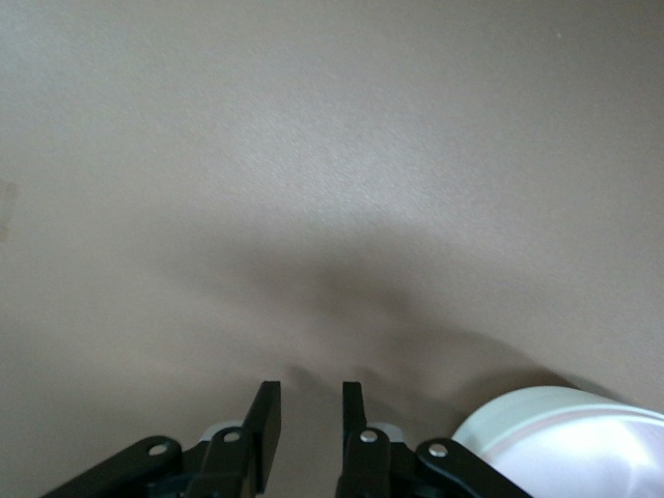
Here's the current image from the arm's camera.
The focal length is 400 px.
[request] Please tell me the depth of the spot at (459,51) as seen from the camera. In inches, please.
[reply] approximately 6.6 inches
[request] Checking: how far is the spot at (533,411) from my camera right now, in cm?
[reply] approximately 16.2 centimeters
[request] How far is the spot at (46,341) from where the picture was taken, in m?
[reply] approximately 0.195 meters
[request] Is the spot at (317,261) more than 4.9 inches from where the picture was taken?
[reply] yes
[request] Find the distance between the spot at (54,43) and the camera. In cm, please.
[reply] approximately 17.8 centimeters
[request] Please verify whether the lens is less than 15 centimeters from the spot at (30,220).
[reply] no
